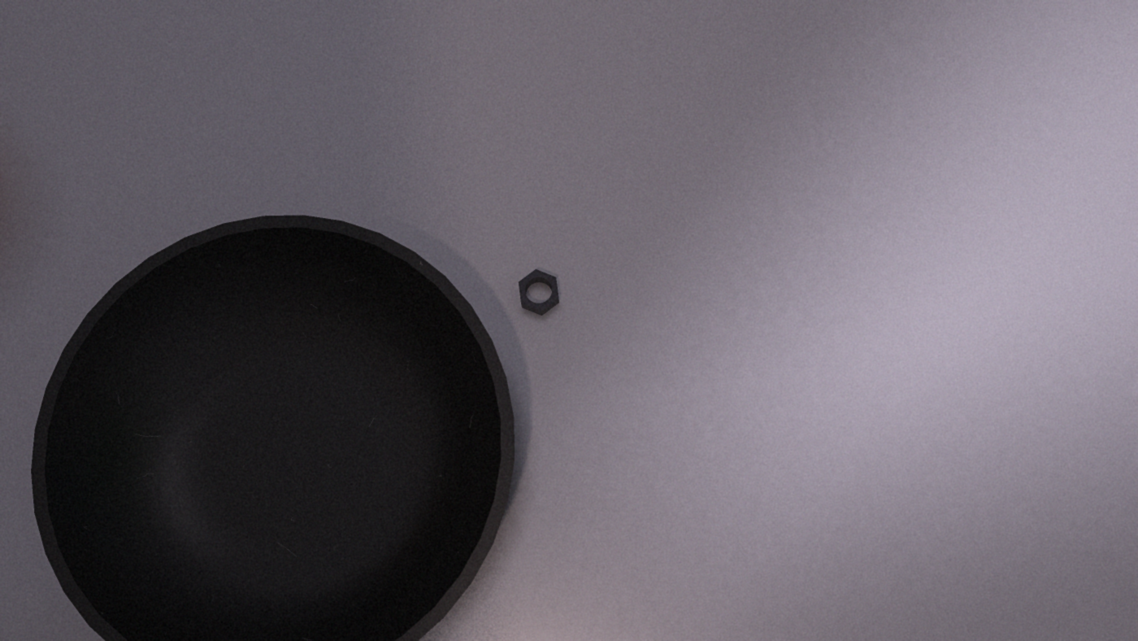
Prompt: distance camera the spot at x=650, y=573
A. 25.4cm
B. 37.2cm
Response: A. 25.4cm

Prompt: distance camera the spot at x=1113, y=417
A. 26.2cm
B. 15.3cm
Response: A. 26.2cm

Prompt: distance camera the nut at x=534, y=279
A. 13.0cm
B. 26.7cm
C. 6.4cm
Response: B. 26.7cm

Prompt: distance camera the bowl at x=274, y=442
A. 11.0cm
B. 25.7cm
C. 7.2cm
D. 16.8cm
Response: B. 25.7cm

